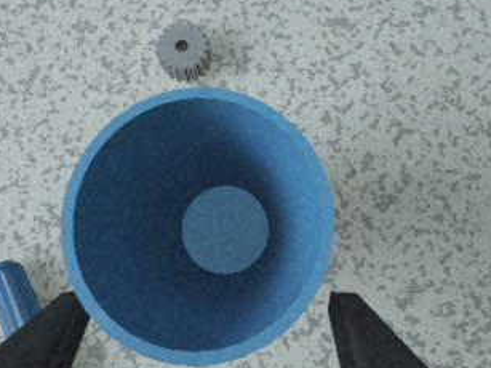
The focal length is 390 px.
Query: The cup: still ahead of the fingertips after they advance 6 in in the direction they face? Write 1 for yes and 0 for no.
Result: 0
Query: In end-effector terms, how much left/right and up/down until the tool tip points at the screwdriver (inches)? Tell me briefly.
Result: Approximately 3.5 in left and 2.1 in down.
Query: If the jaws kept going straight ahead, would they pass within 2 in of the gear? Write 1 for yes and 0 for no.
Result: 1
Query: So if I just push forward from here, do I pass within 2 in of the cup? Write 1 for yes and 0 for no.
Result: 1
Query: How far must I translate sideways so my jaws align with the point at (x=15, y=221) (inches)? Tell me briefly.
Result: 4.1 in left, more or less.
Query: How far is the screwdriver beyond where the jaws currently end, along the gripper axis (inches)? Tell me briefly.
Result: 1.4 in.
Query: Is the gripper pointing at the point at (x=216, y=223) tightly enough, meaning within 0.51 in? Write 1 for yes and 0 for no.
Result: 0
